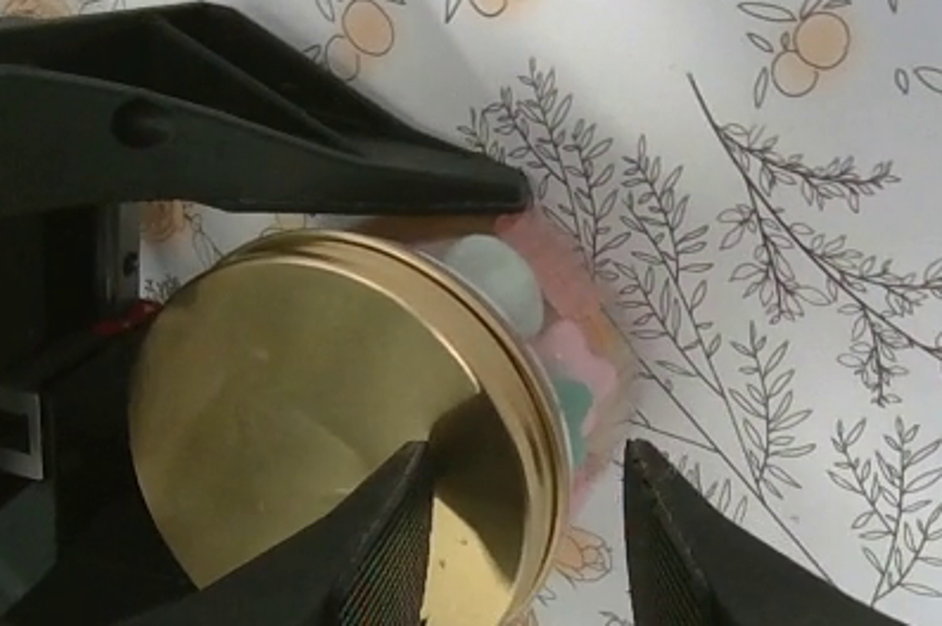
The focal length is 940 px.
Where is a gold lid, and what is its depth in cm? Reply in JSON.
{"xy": [326, 349], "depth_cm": 15.2}
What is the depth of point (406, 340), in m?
0.145
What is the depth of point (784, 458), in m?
0.205
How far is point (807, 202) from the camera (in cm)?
18.1
